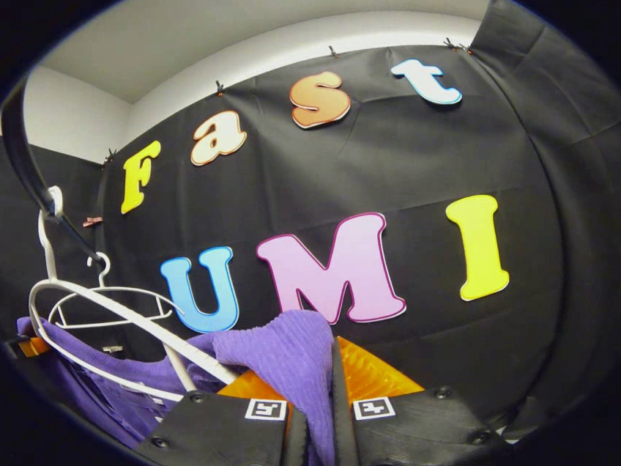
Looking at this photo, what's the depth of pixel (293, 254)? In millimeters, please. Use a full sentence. The camera sees pixel (293, 254) at a depth of 587 mm.
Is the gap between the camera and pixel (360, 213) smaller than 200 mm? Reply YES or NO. NO
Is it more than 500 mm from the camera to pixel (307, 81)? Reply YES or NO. YES
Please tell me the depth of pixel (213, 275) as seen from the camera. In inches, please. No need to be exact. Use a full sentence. The distance from the camera to pixel (213, 275) is 26 in.
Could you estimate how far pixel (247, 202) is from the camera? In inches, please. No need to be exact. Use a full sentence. Pixel (247, 202) sits 26 in from the camera.
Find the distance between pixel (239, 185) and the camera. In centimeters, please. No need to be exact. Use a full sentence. Along the camera's viewing axis, pixel (239, 185) is 67 cm out.
